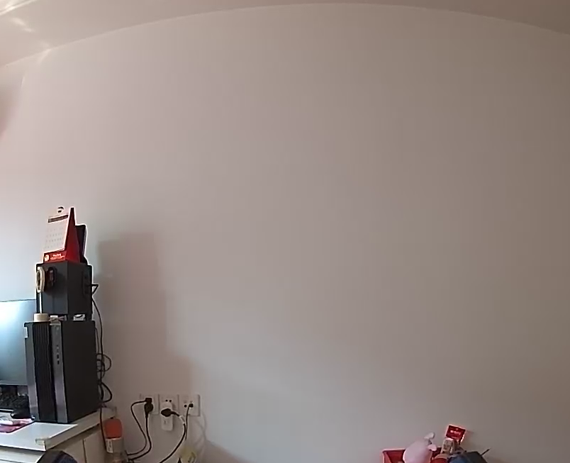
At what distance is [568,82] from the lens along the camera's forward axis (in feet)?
6.085

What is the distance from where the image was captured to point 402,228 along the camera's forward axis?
1726 mm

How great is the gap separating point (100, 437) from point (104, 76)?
1.677 meters

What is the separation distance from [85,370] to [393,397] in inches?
47.36

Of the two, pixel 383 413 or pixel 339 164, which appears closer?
pixel 383 413

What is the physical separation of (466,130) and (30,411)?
211.1 cm

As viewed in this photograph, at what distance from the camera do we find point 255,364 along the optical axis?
1.626 meters

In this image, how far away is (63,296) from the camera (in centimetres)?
143.7

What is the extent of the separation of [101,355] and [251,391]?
2.136ft

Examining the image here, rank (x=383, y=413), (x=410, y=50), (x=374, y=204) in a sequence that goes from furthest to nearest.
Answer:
(x=410, y=50) > (x=374, y=204) > (x=383, y=413)

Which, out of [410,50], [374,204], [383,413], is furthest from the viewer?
[410,50]

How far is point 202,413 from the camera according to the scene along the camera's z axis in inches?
62.53

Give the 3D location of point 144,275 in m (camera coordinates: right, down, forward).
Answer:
(-0.575, 0.168, 1.726)

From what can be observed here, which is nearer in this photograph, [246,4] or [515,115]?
[515,115]

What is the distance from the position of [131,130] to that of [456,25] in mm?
1653

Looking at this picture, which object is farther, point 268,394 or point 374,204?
point 374,204

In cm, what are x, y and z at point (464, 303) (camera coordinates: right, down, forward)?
(72.4, 26.0, 164.7)

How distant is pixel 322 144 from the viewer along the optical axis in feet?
5.969

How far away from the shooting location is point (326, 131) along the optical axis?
72.11 inches

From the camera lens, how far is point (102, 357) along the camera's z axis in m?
1.655

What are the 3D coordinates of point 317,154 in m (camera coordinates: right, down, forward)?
(0.134, -0.322, 1.809)

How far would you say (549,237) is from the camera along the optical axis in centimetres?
169.4

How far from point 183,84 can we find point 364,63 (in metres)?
0.823
